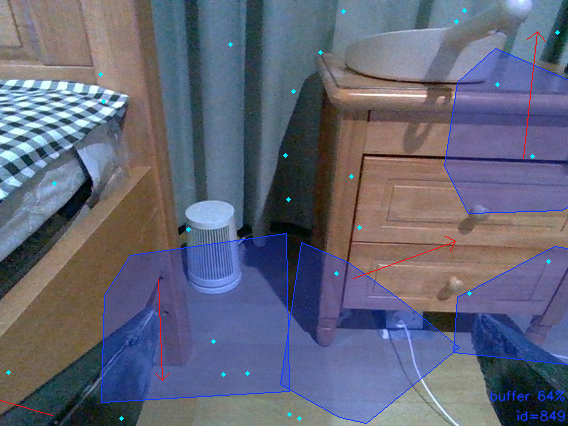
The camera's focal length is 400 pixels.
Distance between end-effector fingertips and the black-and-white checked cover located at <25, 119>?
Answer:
0.391 m.
